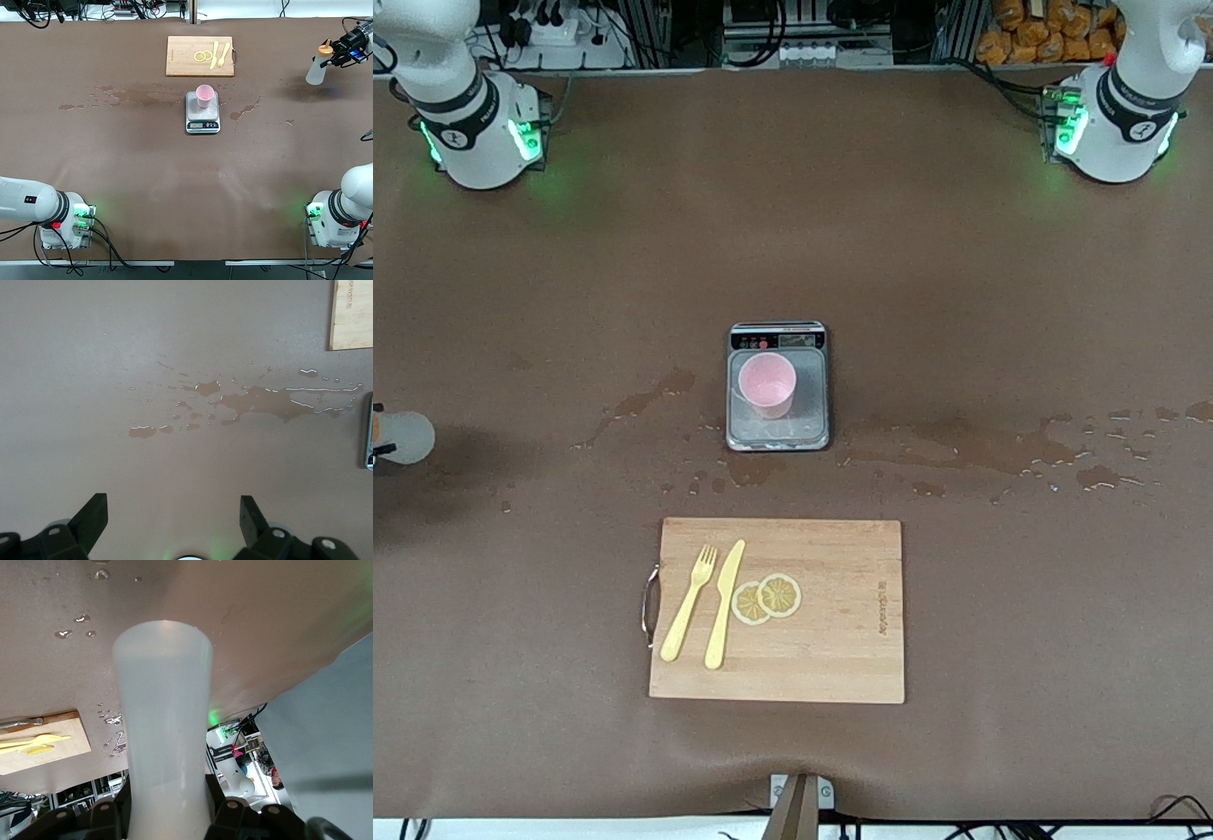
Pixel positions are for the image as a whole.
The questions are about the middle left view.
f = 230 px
Is it the case that pixel <37, 460> lies farther from the camera than the matt brown table cover at <87, 350>? True or false? Answer: True.
From the matt brown table cover at <87, 350>, how far is pixel <259, 440>? Give it in centimeters. Digits only. Answer: 49
What distance is there between pixel <229, 404> and pixel <9, 488>? Give it in centimeters. Digits only. Answer: 68
Check whether the distance from the camera to pixel <9, 488> is below 100 centimetres. True or false? Answer: True.
I want to know how far pixel <326, 305> is from the camera. Give it in centimeters. Digits only. Answer: 50
